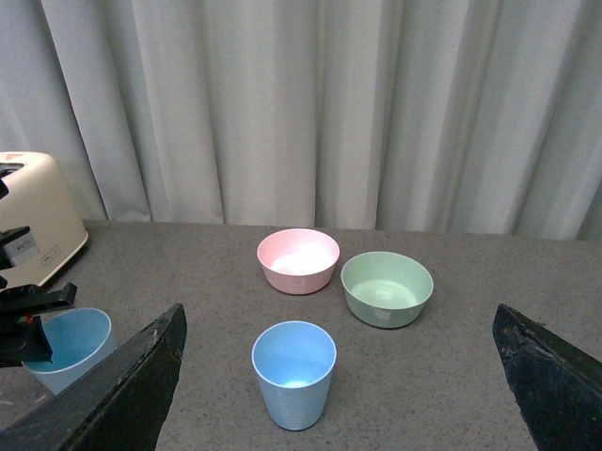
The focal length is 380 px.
Q1. How much distance separates the camera from pixel (532, 14)? Answer in a sentence.
A1. I'd estimate 52.5 cm.

Q2. In this image, is pixel (205, 264) over 120 cm away from the camera? Answer yes or no.
A2. No.

Q3. Depth of the pale pleated curtain at pixel (375, 103) from the viewer? Answer in a sentence.
A3. The pale pleated curtain at pixel (375, 103) sits about 57.3 cm away.

Q4. Give the depth of pixel (176, 420) relative to the camera. Tell me briefly.
A4. About 37.0 cm.

Q5. Say whether pixel (221, 352) is located less than 80 cm from the camera that shot this. Answer yes or no.
A5. Yes.

Q6. Where along the depth axis is pixel (466, 64), counting from the camera? Tell me briefly.
A6. Somewhere near 55.1 cm.

Q7. Please compare pixel (286, 93) and pixel (202, 322) and say which is nearer to the camera. Answer in a sentence.
A7. The nearer one is pixel (202, 322).

